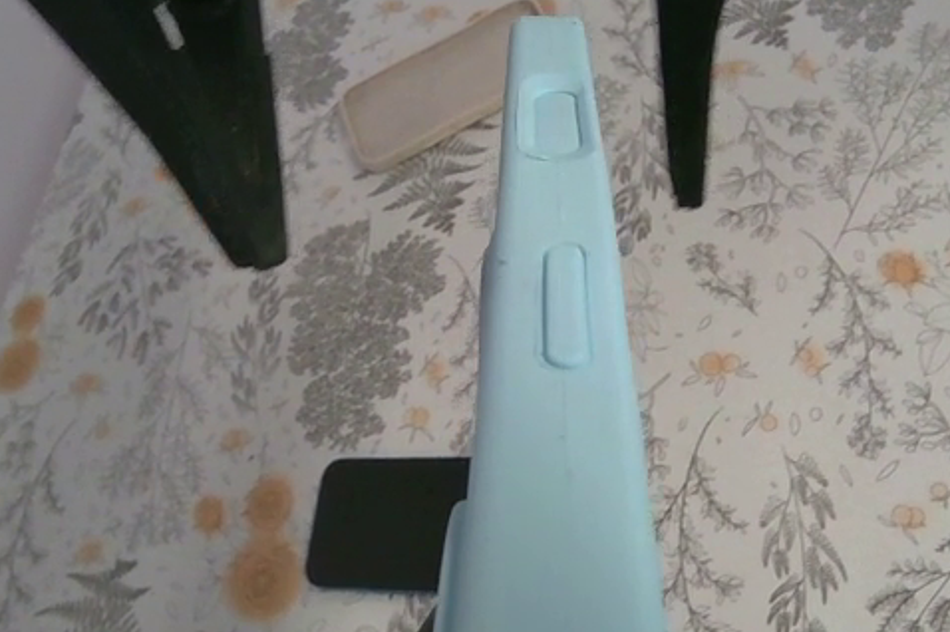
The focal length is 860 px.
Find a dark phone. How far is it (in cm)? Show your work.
Pixel: (388, 499)
Edge pixels: (387, 460), (387, 591)
Apparent size = 591 - 460 = 131 px
Physical size ~ 6.9 cm
Depth = focal length * physical size / apparent size = 860 * 6.9 / 131 = 45.3 cm
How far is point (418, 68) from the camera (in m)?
0.594
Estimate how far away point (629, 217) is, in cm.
49.8
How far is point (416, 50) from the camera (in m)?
0.606
